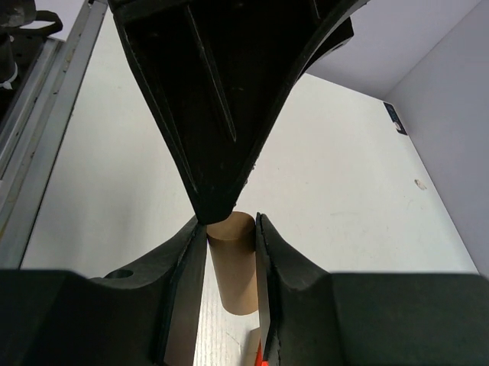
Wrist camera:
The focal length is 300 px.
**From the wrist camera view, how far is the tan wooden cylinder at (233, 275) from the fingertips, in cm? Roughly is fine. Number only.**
3

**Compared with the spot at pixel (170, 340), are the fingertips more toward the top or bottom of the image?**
top

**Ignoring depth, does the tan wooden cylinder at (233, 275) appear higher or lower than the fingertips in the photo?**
lower

